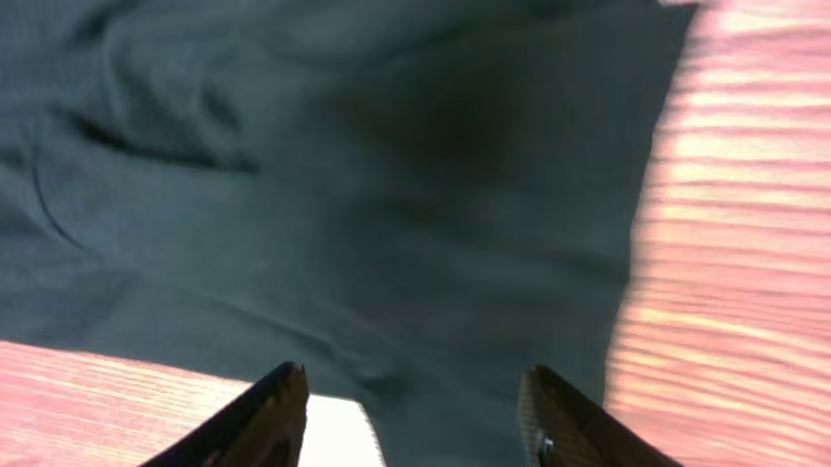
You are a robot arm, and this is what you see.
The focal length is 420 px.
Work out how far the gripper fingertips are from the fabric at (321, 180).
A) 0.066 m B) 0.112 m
B) 0.112 m
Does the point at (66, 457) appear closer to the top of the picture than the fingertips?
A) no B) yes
A) no
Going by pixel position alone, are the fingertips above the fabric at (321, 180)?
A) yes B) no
B) no
